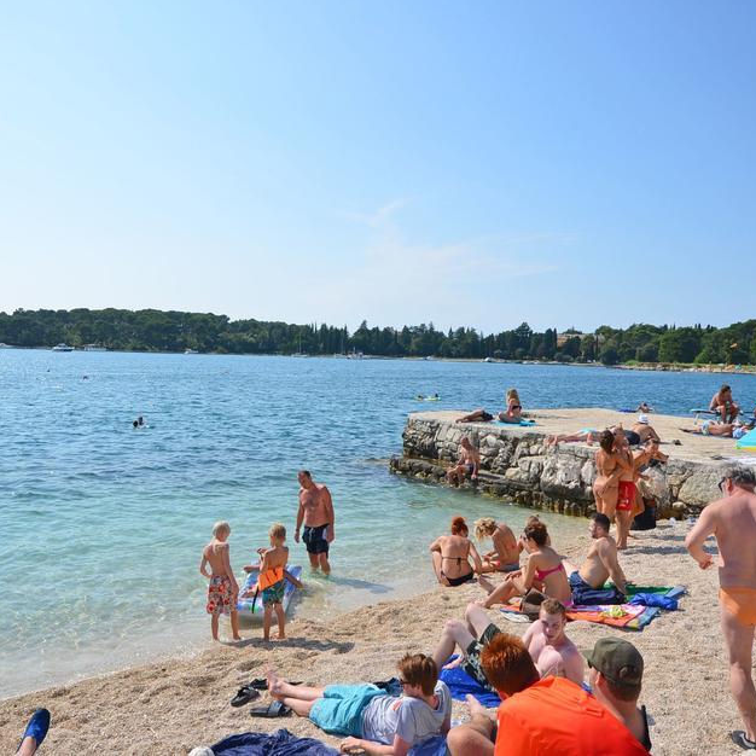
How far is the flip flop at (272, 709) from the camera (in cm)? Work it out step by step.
Edges: (249, 712), (288, 708)
Actual span ≈ 33.6 cm
Span in the image = √((288 − 249)² + (712 − 708)²) = 39 px
Focal length ≈ 650 px
Depth = focal length × actual span / span in the image = 650 × 33.6 / 39 = 560.0 cm
